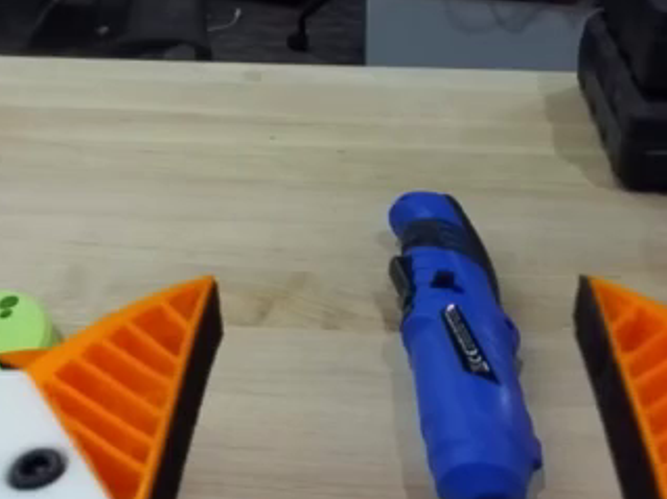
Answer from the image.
Tell me the distance from the viewpoint to the blue screwdriver near [463, 366]. I need it in cm. Return JSON.

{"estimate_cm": 32.1}

Which sits further from the lens, the spot at [532, 378] or the spot at [582, 149]? Return JSON.

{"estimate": "spot at [582, 149]"}

What distance is the spot at [67, 17] from the camera at in cm? Return JSON.

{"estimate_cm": 181.5}

Find the distance between the spot at [180, 155] and the camera. I need it in cm. Return JSON.

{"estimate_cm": 54.6}

Which of the two, the spot at [256, 61] or the spot at [425, 489], is further from the camera? Return JSON.

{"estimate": "spot at [256, 61]"}

